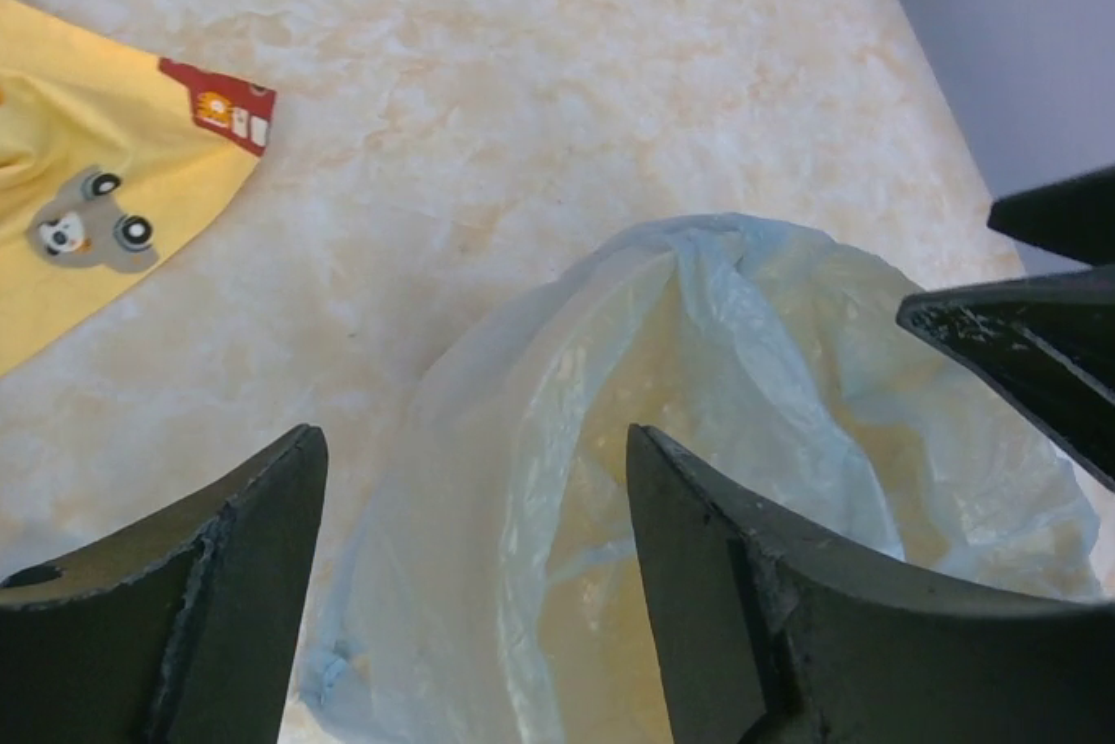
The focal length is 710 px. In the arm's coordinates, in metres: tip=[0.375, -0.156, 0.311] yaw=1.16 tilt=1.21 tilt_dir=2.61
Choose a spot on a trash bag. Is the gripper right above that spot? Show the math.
Trash bag: pixel (714, 335)
Where the gripper would land: (325, 537)
Error right in the image ≈ 0.100 m
Error up in the image ≈ 0.051 m
Image right, in the arm's axes = (cos(yaw), sin(yaw)) = (cos(1.16), sin(1.16)) = (0.399, 0.917)
Image up, in the arm's axes = (-sin(yaw), cos(yaw)) = (-0.917, 0.399)
Move = error right * image right + error up * image up = 0.100 * (0.399, 0.917) + 0.051 * (-0.917, 0.399) = (-0.007, 0.112) m
Goal = tip + move = (0.375, -0.156) + (-0.007, 0.112) = (0.368, -0.044) m
Distance to move = sqrt((-0.007)^2 + 0.112^2) = 0.112 m
Lined up (within 0.02 m)? 0.112 >= 0.02, so no
